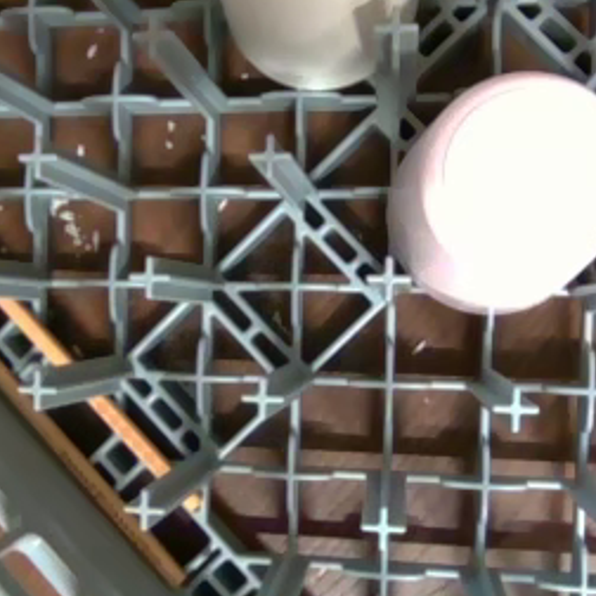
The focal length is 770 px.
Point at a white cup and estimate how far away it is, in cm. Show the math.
Position in the image: (512, 190)
Endpoints: (438, 117), (585, 264)
Apparent span = √((585 − 438)² + (264 − 117)²) = 208 px
True span ≈ 5.7 cm
Depth = focal length × true span ÷ apparent span = 770 × 5.7 ÷ 208 = 21.1 cm
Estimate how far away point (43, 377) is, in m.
0.262
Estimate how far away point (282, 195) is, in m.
0.292
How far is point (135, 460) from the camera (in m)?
0.330
